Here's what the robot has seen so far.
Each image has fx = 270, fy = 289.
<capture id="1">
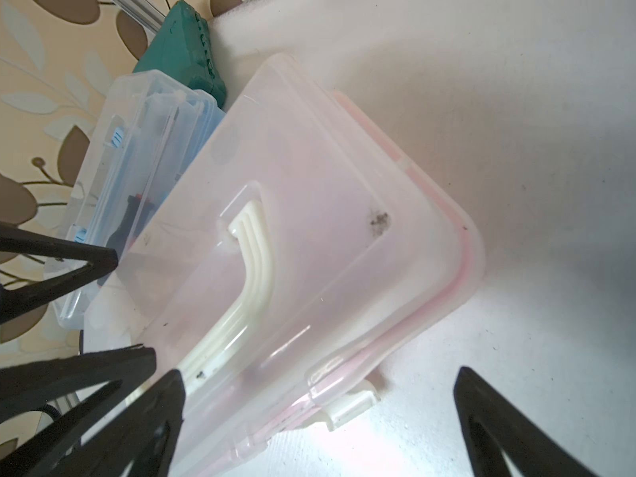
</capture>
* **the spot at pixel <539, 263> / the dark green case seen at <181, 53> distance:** 50.6 centimeters.
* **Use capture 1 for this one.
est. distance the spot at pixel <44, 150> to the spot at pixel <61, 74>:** 13.5 centimeters.
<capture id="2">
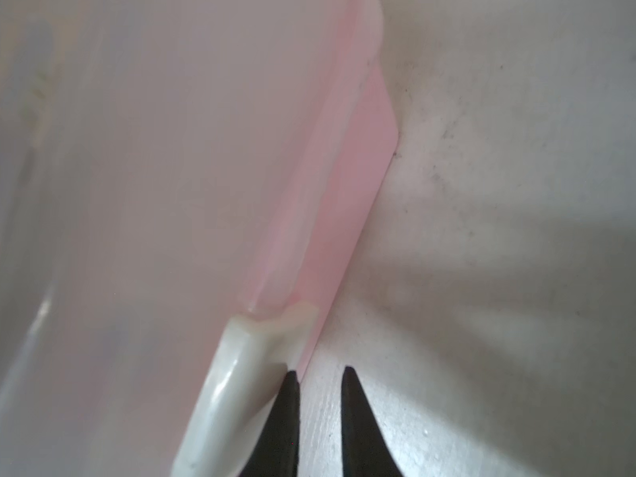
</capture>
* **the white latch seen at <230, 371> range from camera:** 7.1 centimeters.
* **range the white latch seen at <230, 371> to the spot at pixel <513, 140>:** 14.7 centimeters.
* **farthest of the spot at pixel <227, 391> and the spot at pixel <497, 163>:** The spot at pixel <497, 163>.
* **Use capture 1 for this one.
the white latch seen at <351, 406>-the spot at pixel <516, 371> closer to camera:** The spot at pixel <516, 371>.
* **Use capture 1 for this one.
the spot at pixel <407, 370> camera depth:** 19.4 centimeters.
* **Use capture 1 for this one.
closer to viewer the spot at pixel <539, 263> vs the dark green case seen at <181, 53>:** The spot at pixel <539, 263>.
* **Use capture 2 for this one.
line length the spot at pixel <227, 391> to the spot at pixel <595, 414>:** 13.1 centimeters.
